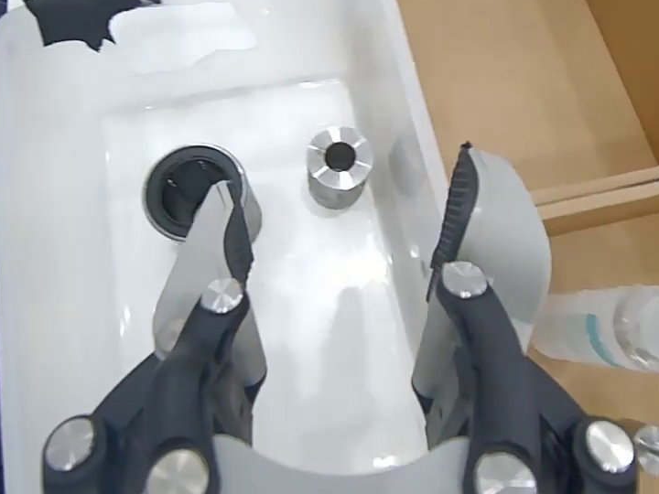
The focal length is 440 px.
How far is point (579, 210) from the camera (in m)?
0.233
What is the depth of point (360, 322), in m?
0.272
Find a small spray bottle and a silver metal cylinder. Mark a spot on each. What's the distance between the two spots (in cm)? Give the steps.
Small spray bottle: pixel (642, 327), depth: about 18.3 cm
Silver metal cylinder: pixel (337, 166), depth: about 24.9 cm
Difference in the image plane: about 15.3 cm
Depth difference = 24.9 - 18.3 = 6.6 cm
Total distance = sqrt(difference in the image plane^2 + depth difference^2) = sqrt(15.3^2 + 6.6^2) = 16.7 cm
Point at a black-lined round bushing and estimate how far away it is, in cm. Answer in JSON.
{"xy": [195, 184], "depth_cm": 23.9}
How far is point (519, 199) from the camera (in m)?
0.103
